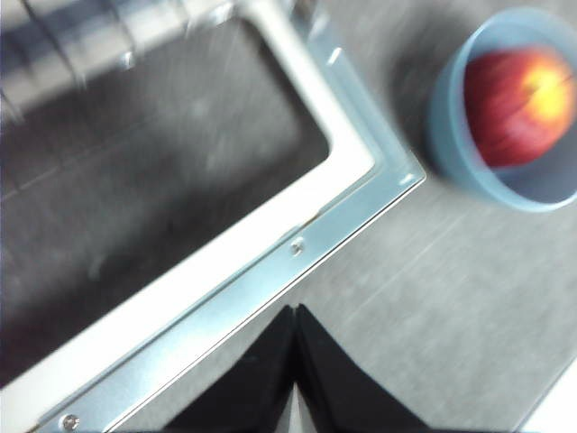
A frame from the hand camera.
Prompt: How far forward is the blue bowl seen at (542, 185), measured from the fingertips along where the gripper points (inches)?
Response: 6.2in

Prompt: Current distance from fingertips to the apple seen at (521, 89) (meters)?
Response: 0.199m

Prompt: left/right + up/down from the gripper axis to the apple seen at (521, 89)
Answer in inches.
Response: right 5.0in; up 2.2in

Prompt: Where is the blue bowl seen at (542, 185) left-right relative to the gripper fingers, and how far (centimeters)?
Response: right 16.2cm

